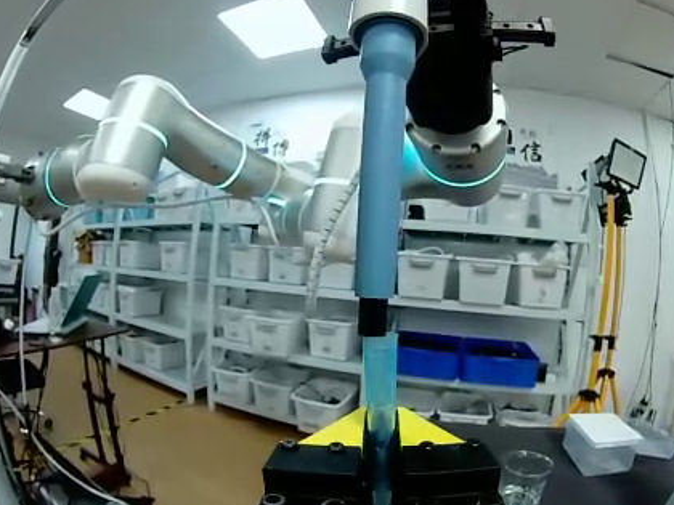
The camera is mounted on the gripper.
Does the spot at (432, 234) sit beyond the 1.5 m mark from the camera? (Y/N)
Y

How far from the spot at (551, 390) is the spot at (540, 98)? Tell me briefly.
Around 2.12 m.

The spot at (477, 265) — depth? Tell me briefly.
Around 1.58 m.

